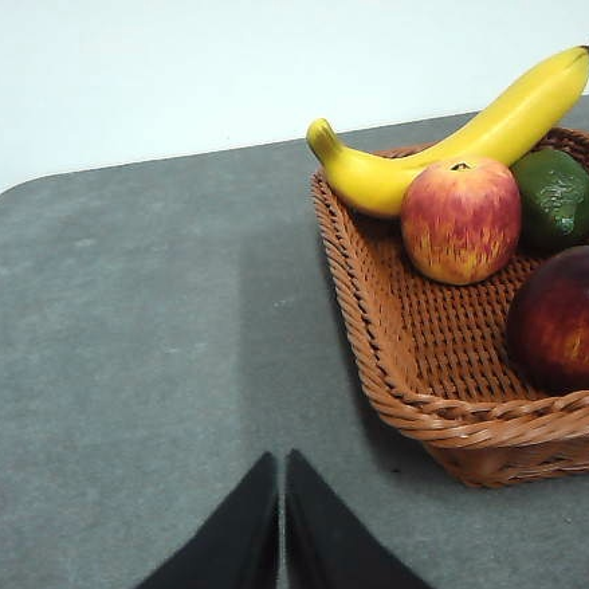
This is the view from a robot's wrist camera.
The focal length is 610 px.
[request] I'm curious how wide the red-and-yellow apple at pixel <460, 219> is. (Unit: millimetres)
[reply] 67 mm
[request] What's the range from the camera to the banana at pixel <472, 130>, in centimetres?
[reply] 40.8 cm
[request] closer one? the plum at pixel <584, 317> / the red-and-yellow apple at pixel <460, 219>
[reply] The plum
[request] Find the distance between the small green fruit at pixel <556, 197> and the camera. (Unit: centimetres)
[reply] 36.2 cm
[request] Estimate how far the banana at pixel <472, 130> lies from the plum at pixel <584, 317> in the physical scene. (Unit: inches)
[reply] 7.7 in
